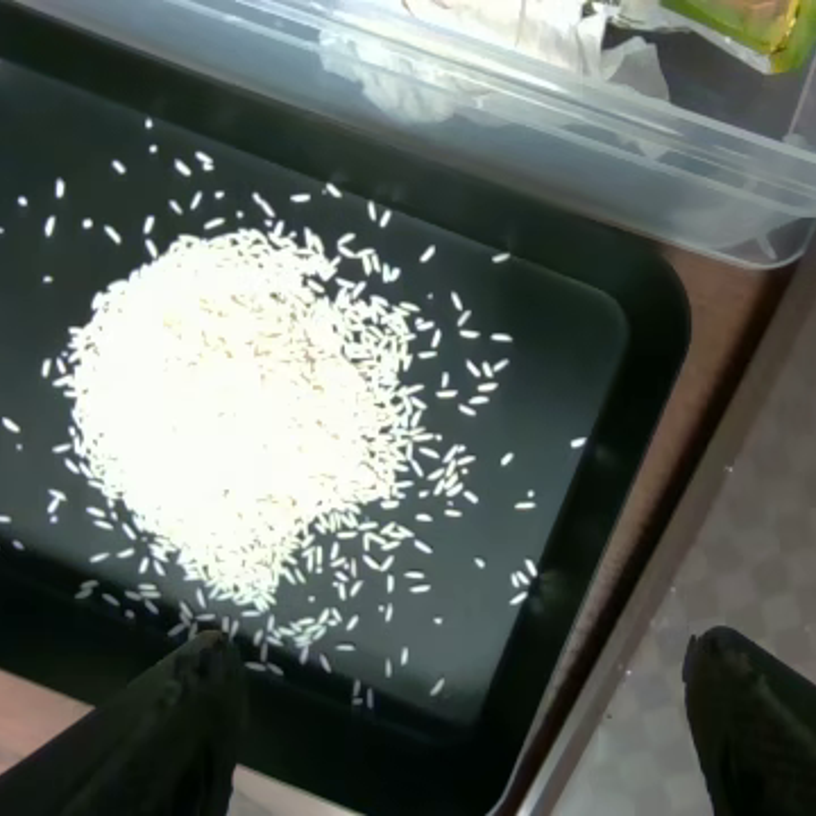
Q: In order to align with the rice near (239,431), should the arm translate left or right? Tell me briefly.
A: Left for the rice near (239,431).
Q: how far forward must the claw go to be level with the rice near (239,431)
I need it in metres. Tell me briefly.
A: 0.152 metres or so.
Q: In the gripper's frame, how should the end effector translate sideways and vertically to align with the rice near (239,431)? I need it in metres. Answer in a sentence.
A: Move the gripper 0.075 metres to the left and 0.045 metres down.
